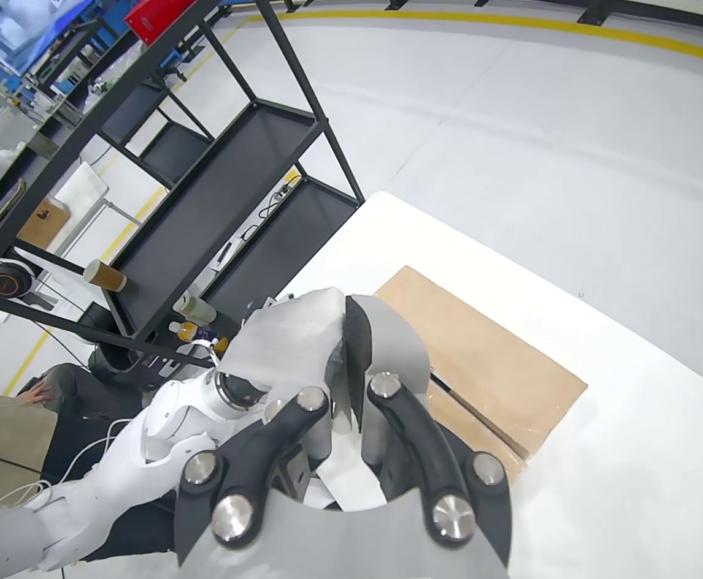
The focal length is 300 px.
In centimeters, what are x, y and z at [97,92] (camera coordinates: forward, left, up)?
(59.1, 52.7, 40.8)

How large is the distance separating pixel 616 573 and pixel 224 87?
374.5 cm

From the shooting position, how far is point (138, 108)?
1438 mm

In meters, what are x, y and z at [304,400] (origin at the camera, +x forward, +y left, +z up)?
(0.083, 0.014, -0.032)

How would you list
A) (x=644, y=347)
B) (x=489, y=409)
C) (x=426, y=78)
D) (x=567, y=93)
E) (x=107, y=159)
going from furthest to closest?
(x=107, y=159) → (x=426, y=78) → (x=567, y=93) → (x=644, y=347) → (x=489, y=409)

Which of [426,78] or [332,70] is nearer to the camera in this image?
[426,78]

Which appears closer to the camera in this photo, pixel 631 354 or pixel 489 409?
pixel 489 409

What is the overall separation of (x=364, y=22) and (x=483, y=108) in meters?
1.757

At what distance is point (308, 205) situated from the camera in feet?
4.014

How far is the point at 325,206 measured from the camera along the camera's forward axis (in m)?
1.182

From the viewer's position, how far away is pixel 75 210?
1.737m

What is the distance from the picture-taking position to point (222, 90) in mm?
2800

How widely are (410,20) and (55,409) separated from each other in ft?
10.935

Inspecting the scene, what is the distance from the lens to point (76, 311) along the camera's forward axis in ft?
4.171

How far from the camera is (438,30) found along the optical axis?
211.7cm

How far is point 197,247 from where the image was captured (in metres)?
0.802

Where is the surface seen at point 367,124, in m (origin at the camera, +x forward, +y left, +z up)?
(1.980, -0.093, 1.081)

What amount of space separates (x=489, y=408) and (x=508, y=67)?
2.120 meters

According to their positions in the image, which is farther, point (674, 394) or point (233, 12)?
point (233, 12)

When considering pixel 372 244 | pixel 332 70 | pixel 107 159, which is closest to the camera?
pixel 372 244

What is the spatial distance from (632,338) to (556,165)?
1171 millimetres

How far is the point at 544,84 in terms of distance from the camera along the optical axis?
154.0 cm

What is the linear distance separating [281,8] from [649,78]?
4.002 meters
